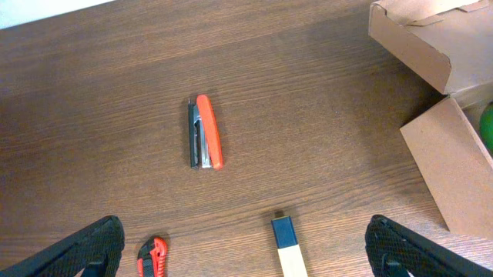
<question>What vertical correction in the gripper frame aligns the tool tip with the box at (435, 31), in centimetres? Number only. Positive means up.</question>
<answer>5.9</answer>
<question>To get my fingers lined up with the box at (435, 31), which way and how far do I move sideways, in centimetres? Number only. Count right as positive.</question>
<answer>20.7</answer>
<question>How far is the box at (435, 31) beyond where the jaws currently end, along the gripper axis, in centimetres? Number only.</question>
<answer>22.5</answer>
